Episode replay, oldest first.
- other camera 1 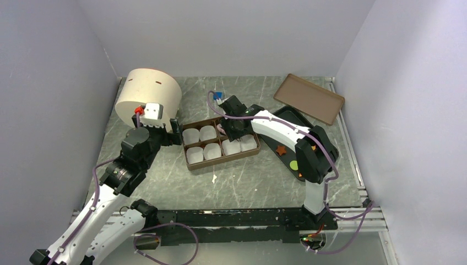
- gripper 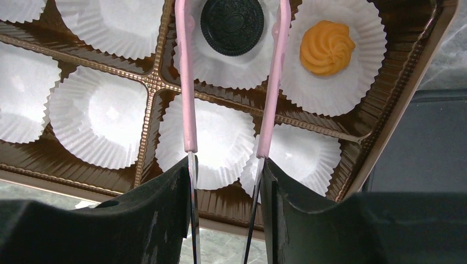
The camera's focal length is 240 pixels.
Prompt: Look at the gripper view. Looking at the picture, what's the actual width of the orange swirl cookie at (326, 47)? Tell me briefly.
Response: To grasp the orange swirl cookie at (326, 47), the gripper must open about 1.6 inches.

